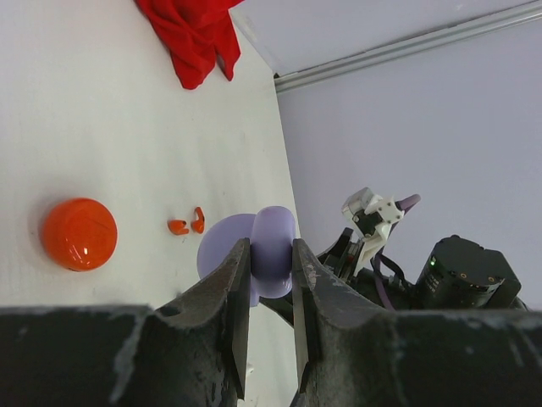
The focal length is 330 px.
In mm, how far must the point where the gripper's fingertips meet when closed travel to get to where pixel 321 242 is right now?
744

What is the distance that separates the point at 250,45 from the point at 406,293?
606 millimetres

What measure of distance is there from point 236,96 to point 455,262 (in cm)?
44.2

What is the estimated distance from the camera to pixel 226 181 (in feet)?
1.561

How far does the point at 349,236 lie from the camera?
1.173 ft

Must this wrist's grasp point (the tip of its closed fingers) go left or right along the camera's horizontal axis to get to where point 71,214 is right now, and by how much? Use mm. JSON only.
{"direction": "left", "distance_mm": 126}

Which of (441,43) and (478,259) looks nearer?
(478,259)

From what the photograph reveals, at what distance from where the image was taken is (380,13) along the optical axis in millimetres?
687

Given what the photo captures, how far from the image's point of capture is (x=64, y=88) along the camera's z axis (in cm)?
23.9

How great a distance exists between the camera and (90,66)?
26.6 centimetres

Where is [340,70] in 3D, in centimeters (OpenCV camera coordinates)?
(16.7, -34.1, 85.0)

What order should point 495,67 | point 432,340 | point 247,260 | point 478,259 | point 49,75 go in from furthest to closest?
1. point 495,67
2. point 478,259
3. point 49,75
4. point 247,260
5. point 432,340

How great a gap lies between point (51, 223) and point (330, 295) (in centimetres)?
19.0

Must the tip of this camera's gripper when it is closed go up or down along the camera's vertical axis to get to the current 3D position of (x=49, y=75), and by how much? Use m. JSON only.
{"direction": "up", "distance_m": 0.108}

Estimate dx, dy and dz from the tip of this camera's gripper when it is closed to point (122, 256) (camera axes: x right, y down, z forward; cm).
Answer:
(-12.1, 2.4, 11.4)

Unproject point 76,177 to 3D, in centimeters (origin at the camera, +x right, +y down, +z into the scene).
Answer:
(-14.3, -1.8, 23.5)

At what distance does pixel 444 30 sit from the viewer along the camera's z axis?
76.8 centimetres

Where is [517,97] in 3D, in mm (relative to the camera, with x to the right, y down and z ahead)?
(547, -239, 740)

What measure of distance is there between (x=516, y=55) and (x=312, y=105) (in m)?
0.476

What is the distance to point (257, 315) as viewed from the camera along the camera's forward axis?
0.497 metres

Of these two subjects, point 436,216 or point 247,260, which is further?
point 436,216

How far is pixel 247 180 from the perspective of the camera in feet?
1.822

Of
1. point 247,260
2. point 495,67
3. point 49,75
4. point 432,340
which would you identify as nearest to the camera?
point 432,340

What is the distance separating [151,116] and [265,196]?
32.3 cm

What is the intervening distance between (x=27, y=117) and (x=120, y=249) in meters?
0.112

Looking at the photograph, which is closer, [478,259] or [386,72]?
[478,259]

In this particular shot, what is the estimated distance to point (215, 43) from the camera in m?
0.469
